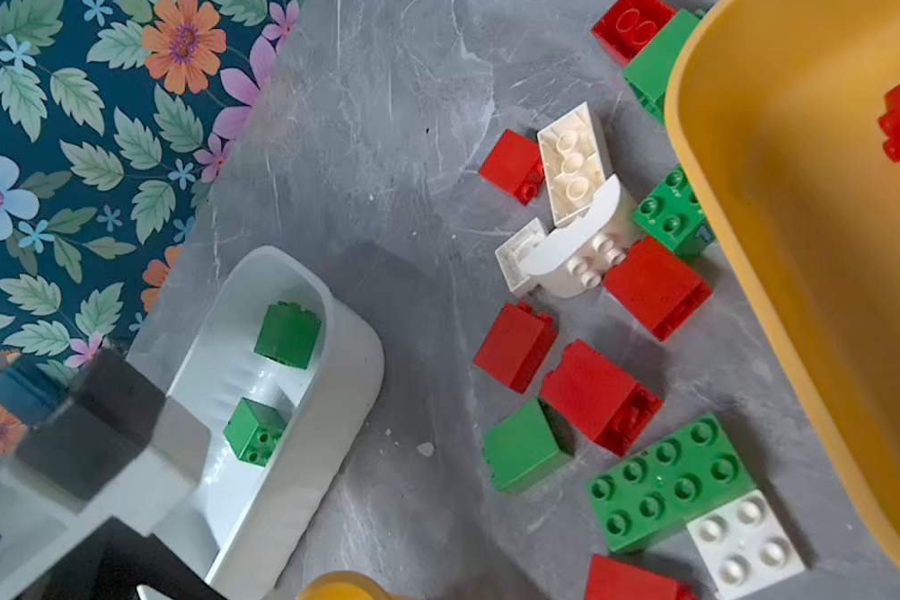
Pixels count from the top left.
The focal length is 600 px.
How long is it, the green brick at pixel x=683, y=477? Report lengths in cm. Answer: I make the green brick at pixel x=683, y=477 about 6 cm.
